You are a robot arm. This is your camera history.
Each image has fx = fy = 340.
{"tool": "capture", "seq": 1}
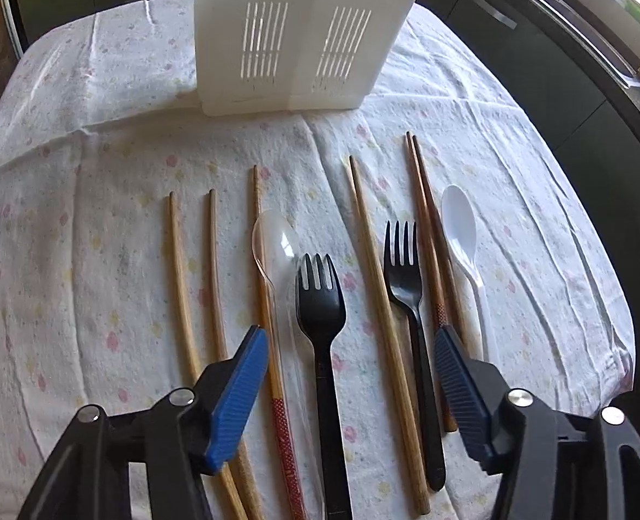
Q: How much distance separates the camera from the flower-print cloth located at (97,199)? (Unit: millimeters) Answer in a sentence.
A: In camera coordinates, the flower-print cloth located at (97,199) has a depth of 186 mm.
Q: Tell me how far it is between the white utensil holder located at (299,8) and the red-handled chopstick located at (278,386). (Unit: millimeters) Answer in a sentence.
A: The 3D distance between the white utensil holder located at (299,8) and the red-handled chopstick located at (278,386) comes to 213 mm.
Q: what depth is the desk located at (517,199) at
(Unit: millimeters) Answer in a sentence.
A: The desk located at (517,199) is at a depth of 262 mm.
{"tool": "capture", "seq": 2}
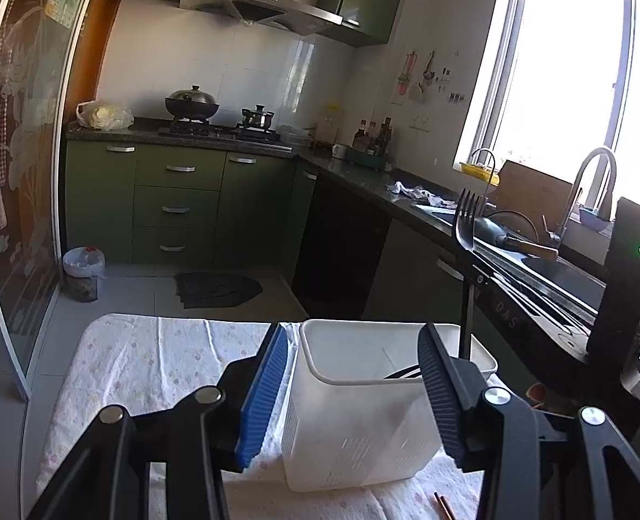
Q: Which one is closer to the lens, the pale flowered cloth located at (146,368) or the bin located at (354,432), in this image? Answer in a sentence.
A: In the comparison between the pale flowered cloth located at (146,368) and the bin located at (354,432), the closer to the camera is the bin.
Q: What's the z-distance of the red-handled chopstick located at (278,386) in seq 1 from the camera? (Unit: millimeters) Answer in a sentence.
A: The red-handled chopstick located at (278,386) in seq 1 appears at a camera distance of 165 mm.
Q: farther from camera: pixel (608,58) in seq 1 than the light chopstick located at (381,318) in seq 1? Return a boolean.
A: true
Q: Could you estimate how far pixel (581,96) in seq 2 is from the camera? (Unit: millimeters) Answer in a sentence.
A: Relative to the camera, pixel (581,96) in seq 2 sits at a depth of 985 mm.
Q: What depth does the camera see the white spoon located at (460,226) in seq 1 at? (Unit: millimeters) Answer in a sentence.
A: The range from the camera to the white spoon located at (460,226) in seq 1 is 226 mm.
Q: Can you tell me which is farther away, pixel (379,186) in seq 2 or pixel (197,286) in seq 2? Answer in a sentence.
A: Between pixel (379,186) in seq 2 and pixel (197,286) in seq 2, the object deeper in the scene is pixel (197,286) in seq 2.
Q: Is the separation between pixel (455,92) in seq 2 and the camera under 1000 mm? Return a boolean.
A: false
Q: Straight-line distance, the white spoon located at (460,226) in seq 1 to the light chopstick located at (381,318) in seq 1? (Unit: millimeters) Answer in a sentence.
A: As the crow flies, the white spoon located at (460,226) in seq 1 to the light chopstick located at (381,318) in seq 1 is 93 mm.
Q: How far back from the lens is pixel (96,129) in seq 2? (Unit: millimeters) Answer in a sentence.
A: Relative to the camera, pixel (96,129) in seq 2 sits at a depth of 1307 mm.
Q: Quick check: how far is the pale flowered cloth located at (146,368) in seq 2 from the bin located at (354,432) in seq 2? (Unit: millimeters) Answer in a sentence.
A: The real-world distance between the pale flowered cloth located at (146,368) in seq 2 and the bin located at (354,432) in seq 2 is approximately 260 mm.
